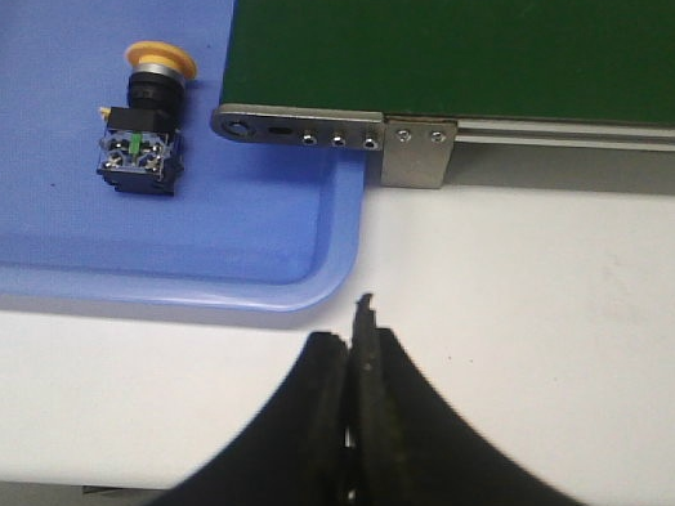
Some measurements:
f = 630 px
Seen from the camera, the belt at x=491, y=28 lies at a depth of two hundred ninety-six millimetres.
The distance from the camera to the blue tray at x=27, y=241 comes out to three hundred forty-two millimetres.
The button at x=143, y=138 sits three hundred twenty-eight millimetres from the camera.
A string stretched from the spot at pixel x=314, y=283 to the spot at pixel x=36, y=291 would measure one hundred thirty-one millimetres.
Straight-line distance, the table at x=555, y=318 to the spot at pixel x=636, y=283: forty-seven millimetres.
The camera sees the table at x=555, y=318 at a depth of three hundred twenty-three millimetres.
